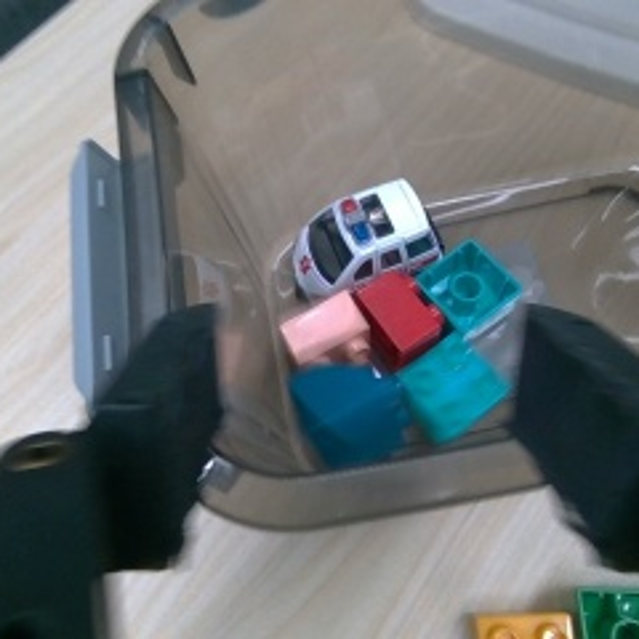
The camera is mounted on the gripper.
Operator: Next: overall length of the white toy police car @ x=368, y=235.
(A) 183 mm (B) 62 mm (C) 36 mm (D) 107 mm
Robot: (B)
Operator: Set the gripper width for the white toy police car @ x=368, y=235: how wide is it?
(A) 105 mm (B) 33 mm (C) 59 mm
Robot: (B)
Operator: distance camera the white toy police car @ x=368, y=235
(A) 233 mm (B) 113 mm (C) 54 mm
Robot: (A)
